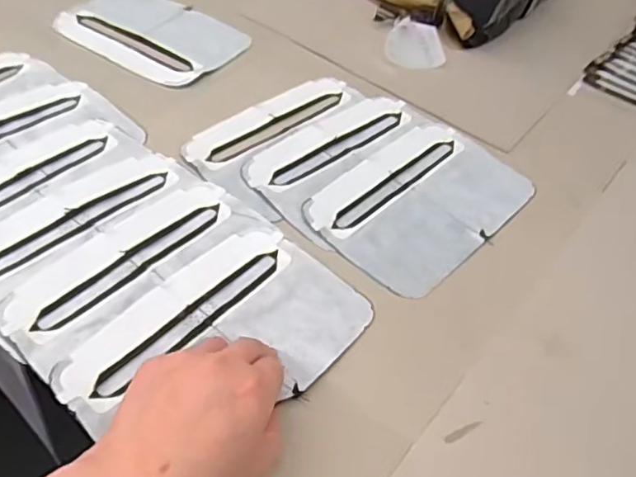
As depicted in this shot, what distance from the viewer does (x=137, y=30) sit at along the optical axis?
676 millimetres

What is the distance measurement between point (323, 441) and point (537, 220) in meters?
0.276

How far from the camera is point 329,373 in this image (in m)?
0.396

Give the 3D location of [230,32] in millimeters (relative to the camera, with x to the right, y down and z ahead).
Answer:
(-101, -237, 688)

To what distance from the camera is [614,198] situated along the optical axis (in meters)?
0.543

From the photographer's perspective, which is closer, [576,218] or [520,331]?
[520,331]

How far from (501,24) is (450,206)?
316 millimetres

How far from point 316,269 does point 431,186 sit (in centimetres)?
14.6

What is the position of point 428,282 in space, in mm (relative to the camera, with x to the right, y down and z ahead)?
(86, 34, 459)

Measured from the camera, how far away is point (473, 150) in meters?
0.572

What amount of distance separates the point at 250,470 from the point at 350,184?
0.283 m

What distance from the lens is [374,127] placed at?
58.4cm

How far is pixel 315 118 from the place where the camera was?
1.918 ft

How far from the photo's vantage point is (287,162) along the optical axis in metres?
0.542

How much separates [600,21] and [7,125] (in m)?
0.710

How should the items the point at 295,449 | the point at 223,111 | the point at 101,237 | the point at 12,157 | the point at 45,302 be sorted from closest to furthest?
1. the point at 295,449
2. the point at 45,302
3. the point at 101,237
4. the point at 12,157
5. the point at 223,111

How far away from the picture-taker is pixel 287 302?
1.422 ft

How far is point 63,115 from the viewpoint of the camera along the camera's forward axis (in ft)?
1.816

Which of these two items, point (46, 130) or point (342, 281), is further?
point (46, 130)

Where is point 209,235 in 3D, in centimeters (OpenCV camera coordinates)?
(-8.5, -0.2, 46.9)

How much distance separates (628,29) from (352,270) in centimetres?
56.0

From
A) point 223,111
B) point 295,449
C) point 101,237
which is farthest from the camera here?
point 223,111

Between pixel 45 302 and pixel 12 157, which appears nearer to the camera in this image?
pixel 45 302
